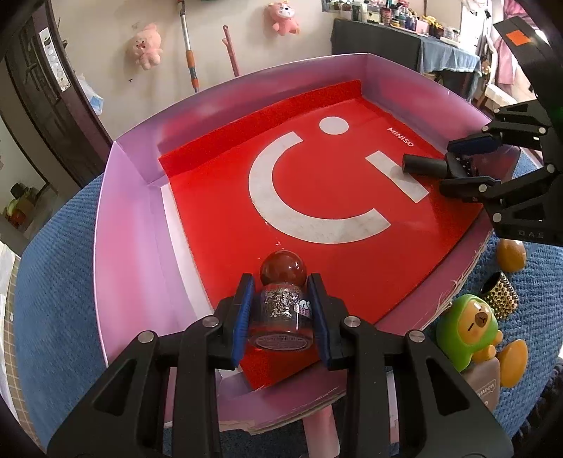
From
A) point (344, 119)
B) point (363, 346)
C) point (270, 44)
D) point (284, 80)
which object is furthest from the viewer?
point (270, 44)

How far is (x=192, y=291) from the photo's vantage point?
13.8 centimetres

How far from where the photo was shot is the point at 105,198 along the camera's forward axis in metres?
0.109

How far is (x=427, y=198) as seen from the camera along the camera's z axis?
0.153m

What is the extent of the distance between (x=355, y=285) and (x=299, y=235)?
0.169 ft

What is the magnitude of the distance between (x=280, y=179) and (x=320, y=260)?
0.259ft

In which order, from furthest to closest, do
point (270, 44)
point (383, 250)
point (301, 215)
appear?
point (270, 44) > point (301, 215) > point (383, 250)

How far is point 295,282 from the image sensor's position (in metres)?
0.110

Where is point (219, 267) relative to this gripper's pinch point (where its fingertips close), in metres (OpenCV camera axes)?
(-0.042, -0.005, 0.016)

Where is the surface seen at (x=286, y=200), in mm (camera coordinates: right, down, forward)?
(6, -18, 169)

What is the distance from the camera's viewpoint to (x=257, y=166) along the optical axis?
0.192 metres

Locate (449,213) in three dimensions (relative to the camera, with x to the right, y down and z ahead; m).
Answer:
(0.143, -0.010, 0.142)

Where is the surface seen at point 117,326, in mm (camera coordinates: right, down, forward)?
(-74, 47, 71)

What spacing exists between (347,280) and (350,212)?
5.2 cm

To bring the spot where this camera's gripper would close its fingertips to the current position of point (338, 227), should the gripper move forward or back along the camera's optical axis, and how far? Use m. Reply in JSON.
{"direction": "forward", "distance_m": 0.020}

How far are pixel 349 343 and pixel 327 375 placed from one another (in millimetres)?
38

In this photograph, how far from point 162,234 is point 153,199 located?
4.7 centimetres

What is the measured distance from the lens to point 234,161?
0.653 feet

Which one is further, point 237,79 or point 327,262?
point 237,79

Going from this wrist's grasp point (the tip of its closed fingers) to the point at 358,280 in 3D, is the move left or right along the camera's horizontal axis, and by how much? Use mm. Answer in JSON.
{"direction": "right", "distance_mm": 50}

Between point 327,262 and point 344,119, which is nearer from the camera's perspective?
point 327,262

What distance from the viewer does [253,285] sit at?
0.373 feet

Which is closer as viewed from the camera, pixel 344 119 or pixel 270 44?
pixel 344 119

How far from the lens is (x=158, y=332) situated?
0.100 meters

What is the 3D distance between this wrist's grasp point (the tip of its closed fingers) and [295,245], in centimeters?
2.9

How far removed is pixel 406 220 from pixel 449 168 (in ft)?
0.217

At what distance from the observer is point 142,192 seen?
183 mm
